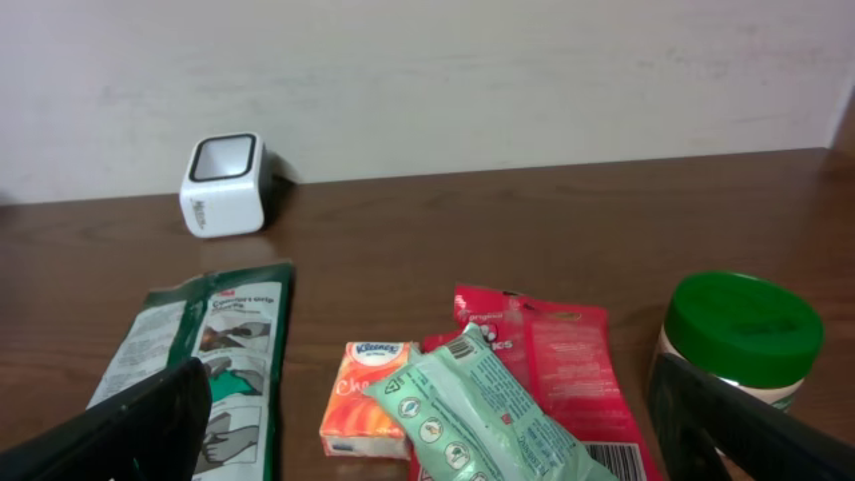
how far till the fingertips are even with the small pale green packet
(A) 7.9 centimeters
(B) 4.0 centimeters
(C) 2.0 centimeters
A

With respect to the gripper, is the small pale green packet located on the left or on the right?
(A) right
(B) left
A

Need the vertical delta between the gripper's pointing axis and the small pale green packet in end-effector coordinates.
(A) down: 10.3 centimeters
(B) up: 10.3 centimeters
A

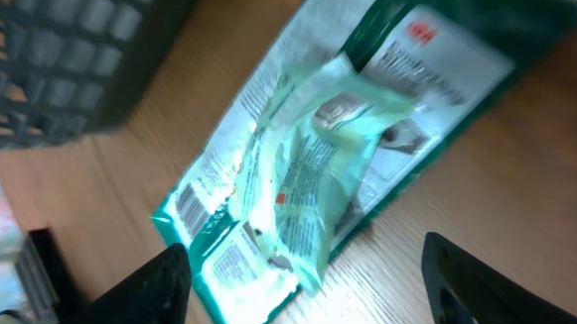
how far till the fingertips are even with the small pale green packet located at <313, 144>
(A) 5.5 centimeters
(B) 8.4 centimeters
B

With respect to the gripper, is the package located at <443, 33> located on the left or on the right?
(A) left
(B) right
B

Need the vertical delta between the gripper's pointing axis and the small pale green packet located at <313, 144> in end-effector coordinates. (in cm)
Up: 0.3 centimeters

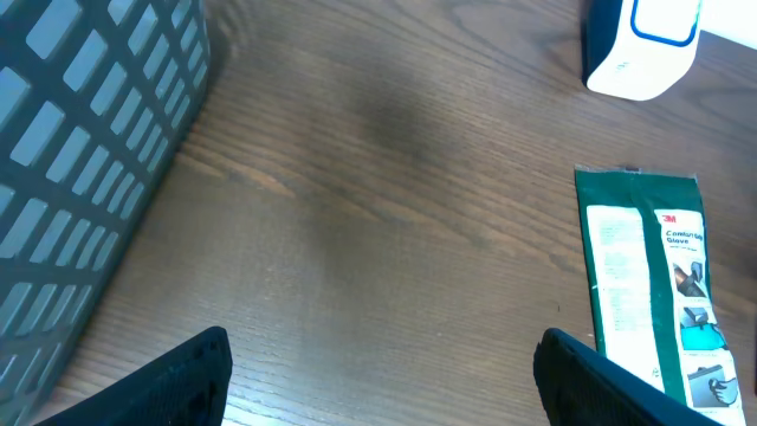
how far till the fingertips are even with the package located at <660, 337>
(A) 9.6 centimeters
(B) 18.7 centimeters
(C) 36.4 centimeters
B

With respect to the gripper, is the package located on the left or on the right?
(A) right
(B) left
A

